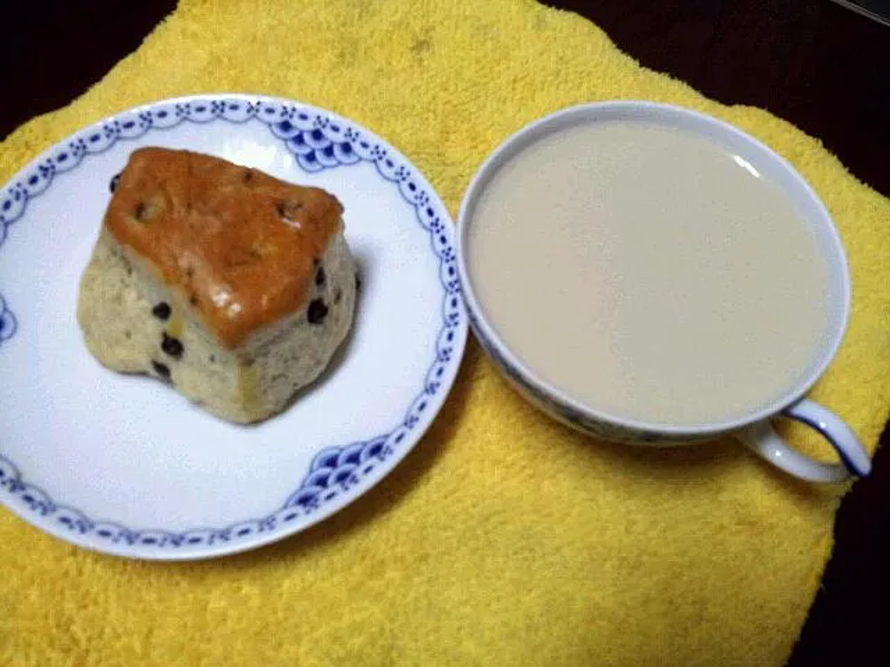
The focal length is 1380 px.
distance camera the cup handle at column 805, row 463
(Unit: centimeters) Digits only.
33.1

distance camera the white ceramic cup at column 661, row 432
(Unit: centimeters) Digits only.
31.2

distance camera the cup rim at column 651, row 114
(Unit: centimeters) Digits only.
36.6

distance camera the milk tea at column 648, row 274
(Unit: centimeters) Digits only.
34.4

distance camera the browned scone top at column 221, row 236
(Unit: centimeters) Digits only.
33.1

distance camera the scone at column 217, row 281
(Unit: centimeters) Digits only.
32.4

